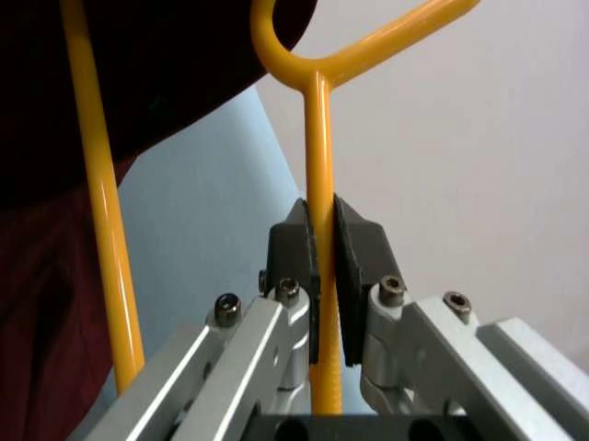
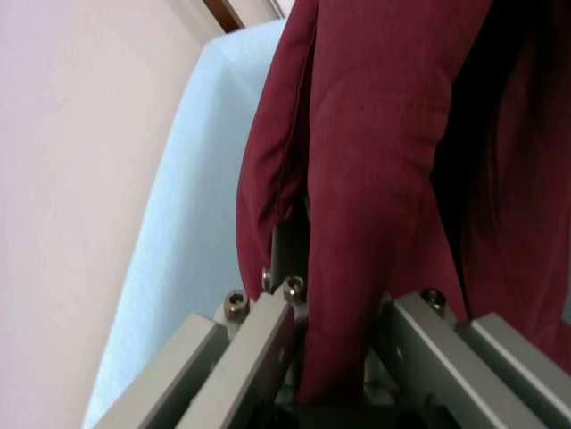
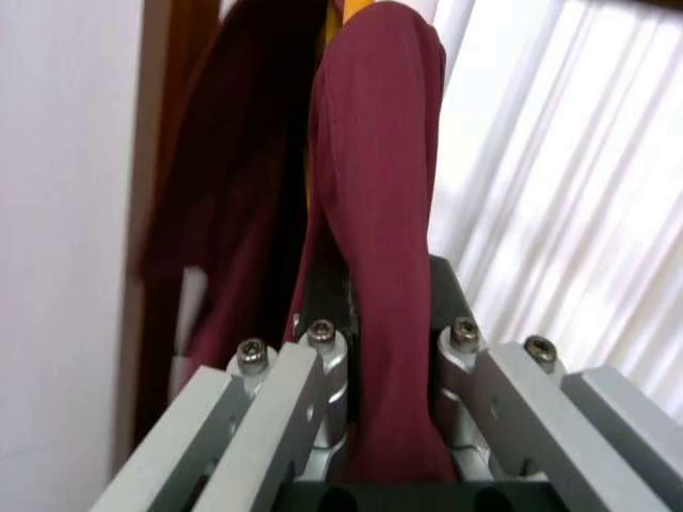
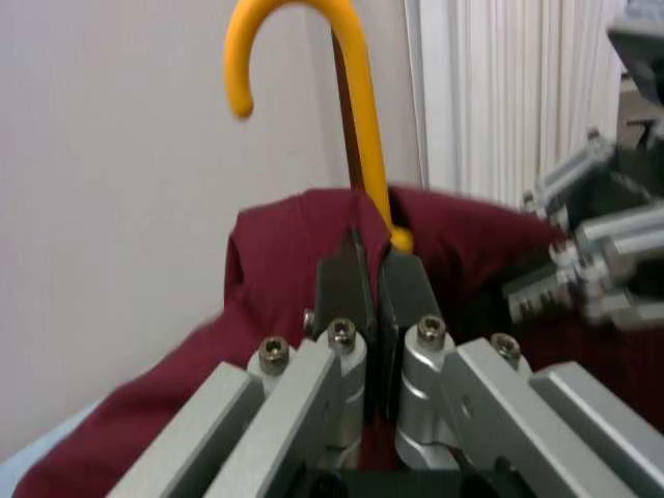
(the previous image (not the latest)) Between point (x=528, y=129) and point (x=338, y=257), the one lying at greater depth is point (x=528, y=129).
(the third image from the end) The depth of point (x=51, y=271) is 43.4 cm.
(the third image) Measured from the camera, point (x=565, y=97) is 38.8 cm away.
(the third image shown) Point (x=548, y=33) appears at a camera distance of 39.5 cm.
